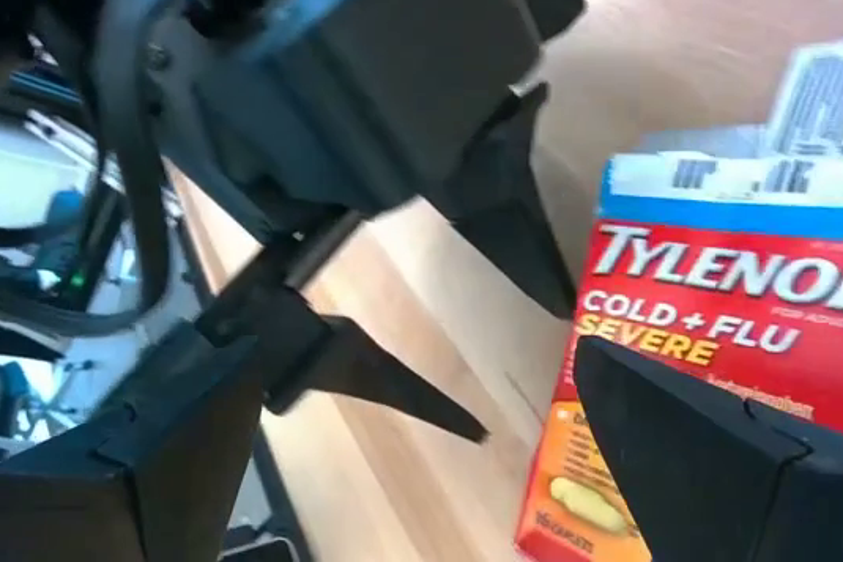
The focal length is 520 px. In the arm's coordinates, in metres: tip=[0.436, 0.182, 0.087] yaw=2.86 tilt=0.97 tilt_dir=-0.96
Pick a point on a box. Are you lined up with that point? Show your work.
Box: at (736, 284)
Where the gripper would land if lowered vertically: (627, 369)
Gap right in the picture ≈ 0.039 m
Gap up in the picture ≈ 0.022 m
Picture right, in the arm's axes = (cos(yaw), sin(yaw)) = (cos(2.86), sin(2.86)) = (-0.961, 0.278)
Picture up, in the arm's axes = (-sin(yaw), cos(yaw)) = (-0.278, -0.961)
Move = gap right · picture right + gap up · picture up = 0.039 · (-0.961, 0.278) + 0.022 · (-0.278, -0.961) = (-0.044, -0.010) m
New position = tip + move = (0.436, 0.182) + (-0.044, -0.010) = (0.392, 0.172) m
Distance to move = √((-0.044)² + (-0.010)²) = 0.045 m
Lined up (within 0.02 m)? 0.045 ≥ 0.02, so no
